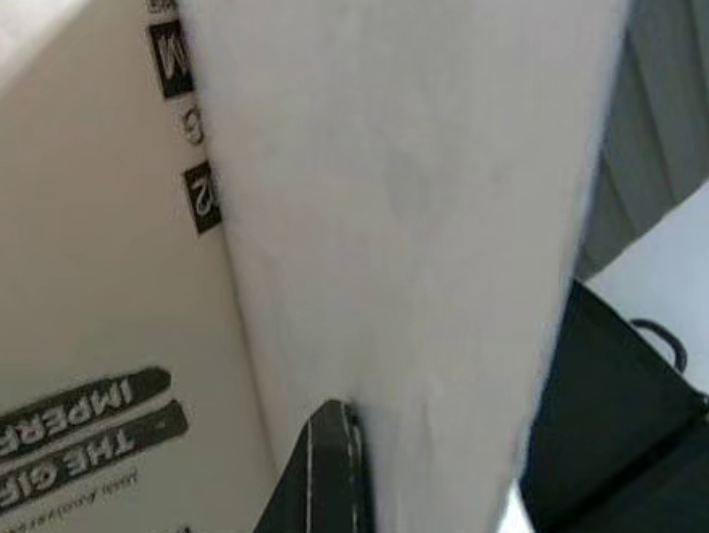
depth of point (20, 317) (cm): 12
point (79, 296) depth from viewpoint (cm): 13
point (212, 310) depth (cm): 15
nearer of point (331, 425) and point (180, 193): point (331, 425)
